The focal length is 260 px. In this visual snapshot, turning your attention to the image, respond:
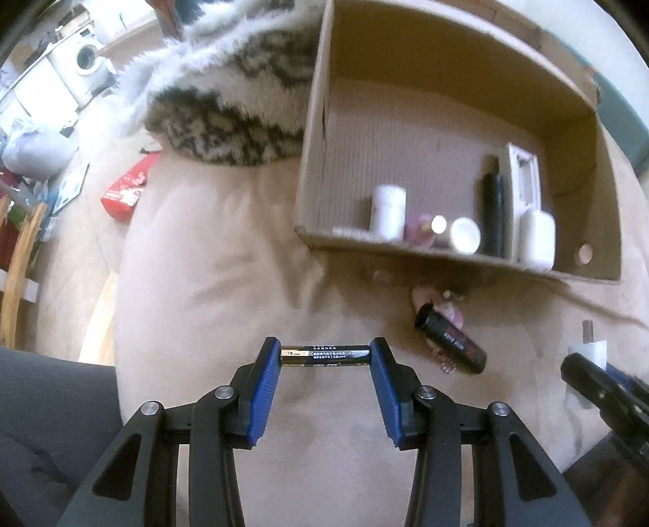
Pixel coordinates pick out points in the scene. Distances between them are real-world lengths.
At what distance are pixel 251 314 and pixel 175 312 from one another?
0.07 m

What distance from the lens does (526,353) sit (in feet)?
0.57

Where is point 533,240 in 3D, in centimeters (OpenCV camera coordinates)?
(19.3, -2.4, 18.0)

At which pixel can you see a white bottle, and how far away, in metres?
(389,211), 0.186 metres

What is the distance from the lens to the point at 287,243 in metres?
0.20

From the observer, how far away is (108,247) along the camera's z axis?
2.245ft

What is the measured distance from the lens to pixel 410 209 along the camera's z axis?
208mm

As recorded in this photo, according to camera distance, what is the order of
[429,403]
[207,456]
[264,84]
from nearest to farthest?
1. [207,456]
2. [429,403]
3. [264,84]

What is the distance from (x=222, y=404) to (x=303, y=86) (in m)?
0.22

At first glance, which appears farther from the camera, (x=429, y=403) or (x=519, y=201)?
(x=519, y=201)

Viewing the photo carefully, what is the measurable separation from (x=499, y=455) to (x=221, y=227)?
0.23 meters

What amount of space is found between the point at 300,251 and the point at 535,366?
244 millimetres

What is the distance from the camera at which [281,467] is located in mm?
139

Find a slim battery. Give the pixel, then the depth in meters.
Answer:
[326,354], 0.111 meters

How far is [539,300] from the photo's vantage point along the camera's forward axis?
0.626 ft

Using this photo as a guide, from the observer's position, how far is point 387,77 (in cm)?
19.7

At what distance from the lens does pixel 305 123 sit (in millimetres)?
193

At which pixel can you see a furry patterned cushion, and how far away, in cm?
(228, 113), 19.4 cm

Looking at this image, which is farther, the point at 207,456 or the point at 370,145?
the point at 370,145

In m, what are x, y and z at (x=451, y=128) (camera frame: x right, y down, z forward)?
(0.127, -0.138, 0.212)
